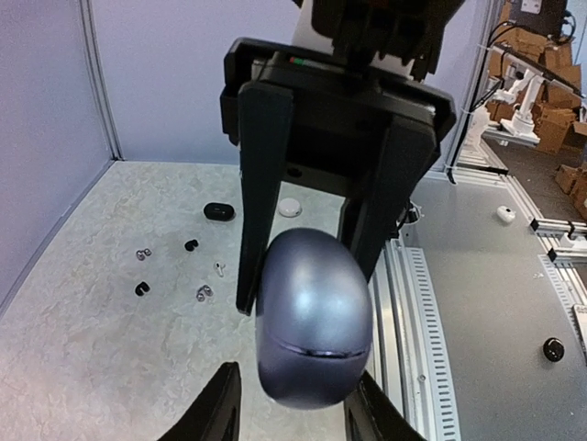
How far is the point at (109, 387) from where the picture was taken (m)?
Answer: about 0.367 m
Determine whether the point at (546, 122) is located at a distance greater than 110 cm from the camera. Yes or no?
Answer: yes
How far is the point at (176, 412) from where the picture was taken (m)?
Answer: about 0.356 m
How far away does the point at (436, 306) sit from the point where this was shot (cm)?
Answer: about 50.2 cm
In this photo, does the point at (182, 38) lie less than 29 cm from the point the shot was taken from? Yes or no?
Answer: no
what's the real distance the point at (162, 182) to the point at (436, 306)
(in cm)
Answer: about 68.5 cm
